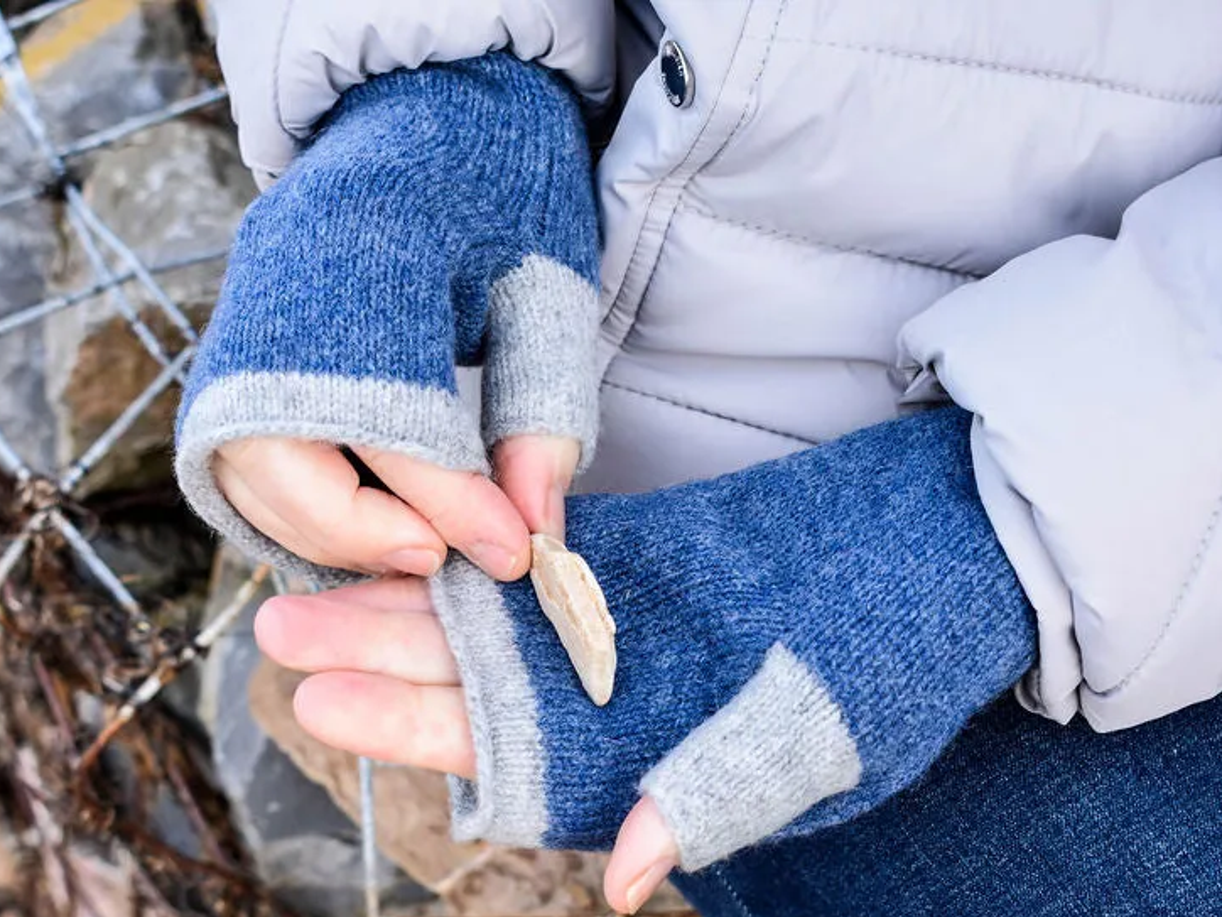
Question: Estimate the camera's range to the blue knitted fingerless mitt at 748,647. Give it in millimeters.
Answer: 585 mm.

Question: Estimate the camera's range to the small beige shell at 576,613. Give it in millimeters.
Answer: 565 mm.

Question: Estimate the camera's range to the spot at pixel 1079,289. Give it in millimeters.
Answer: 577 mm.

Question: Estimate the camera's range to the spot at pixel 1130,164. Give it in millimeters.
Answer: 615 mm.

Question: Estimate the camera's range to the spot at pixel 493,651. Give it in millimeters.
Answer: 583 mm.

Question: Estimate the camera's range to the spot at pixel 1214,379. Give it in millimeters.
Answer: 558 mm.

